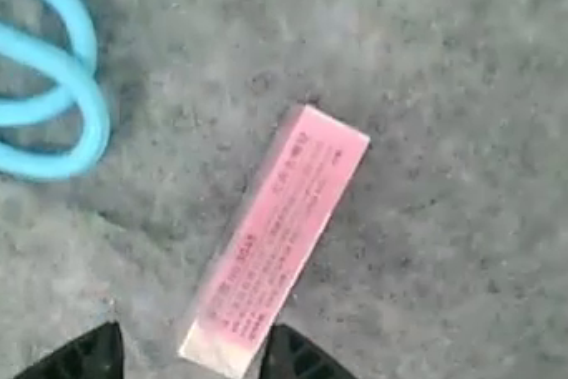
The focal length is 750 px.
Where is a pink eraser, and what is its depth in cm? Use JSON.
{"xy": [278, 240], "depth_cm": 15.9}
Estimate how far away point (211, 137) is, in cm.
16.5
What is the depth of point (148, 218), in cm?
16.9
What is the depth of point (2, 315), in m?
0.174
